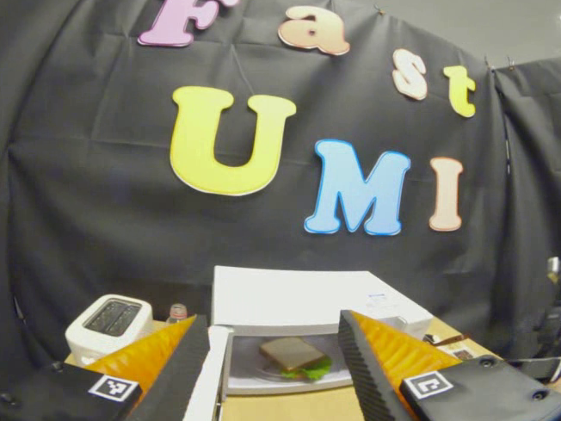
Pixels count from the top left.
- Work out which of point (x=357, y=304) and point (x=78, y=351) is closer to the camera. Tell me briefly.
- That would be point (x=78, y=351).
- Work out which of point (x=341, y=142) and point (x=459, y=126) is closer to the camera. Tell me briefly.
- That would be point (x=341, y=142).
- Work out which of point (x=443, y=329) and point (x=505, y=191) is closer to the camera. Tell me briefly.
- That would be point (x=443, y=329).
